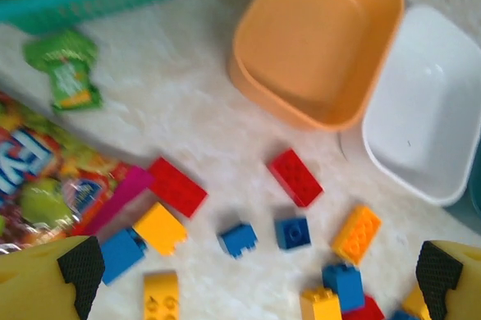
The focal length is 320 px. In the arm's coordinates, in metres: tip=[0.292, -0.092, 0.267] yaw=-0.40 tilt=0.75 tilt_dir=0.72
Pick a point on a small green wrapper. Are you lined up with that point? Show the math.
Small green wrapper: at (70, 78)
Spot straight below the gripper: (167, 218)
Gap right in the image ≈ -0.096 m
Gap up in the image ≈ 0.129 m
Image right, in the arm's axes = (cos(yaw), sin(yaw)) = (cos(-0.40), sin(-0.40)) = (0.921, -0.389)
Image up, in the arm's axes = (-sin(yaw), cos(yaw)) = (0.389, 0.921)
Move = gap right × image right + gap up × image up = -0.096 × (0.921, -0.389) + 0.129 × (0.389, 0.921) = (-0.038, 0.156) m
Goal = tip + move = (0.292, -0.092) + (-0.038, 0.156) = (0.254, 0.064) m
Length of the move = √((-0.038)² + 0.156²) = 0.161 m
Lined up (within 0.02 m)? 0.161 ≥ 0.02, so no
